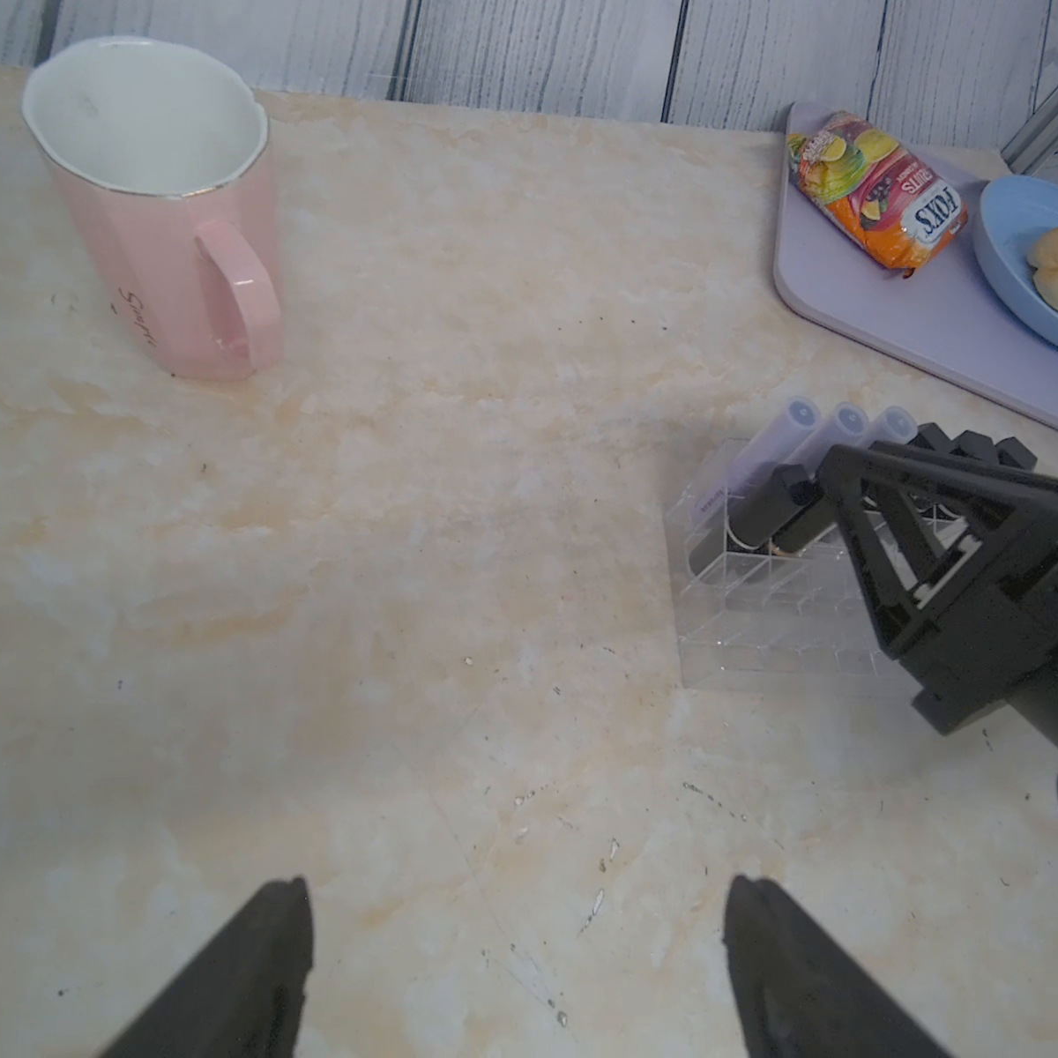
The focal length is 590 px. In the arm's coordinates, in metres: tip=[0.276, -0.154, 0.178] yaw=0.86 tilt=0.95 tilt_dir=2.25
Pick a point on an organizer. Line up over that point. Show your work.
Organizer: at (761, 632)
Going straight down, the gripper lands at: (403, 883)
Error right in the image ≈ 0.184 m
Error up in the image ≈ 0.113 m
Image right, in the arm's axes = (cos(yaw), sin(yaw)) = (cos(0.86), sin(0.86)) = (0.652, 0.758)
Image up, in the arm's axes = (-sin(yaw), cos(yaw)) = (-0.758, 0.652)
Move = error right × image right + error up × image up = 0.184 × (0.652, 0.758) + 0.113 × (-0.758, 0.652) = (0.034, 0.213) m
Target = tip + move = (0.276, -0.154) + (0.034, 0.213) = (0.310, 0.059) m
Length of the move = √(0.034² + 0.213²) = 0.216 m
Lined up to begin with (within 0.02 m)? 0.216 ≥ 0.02, so no
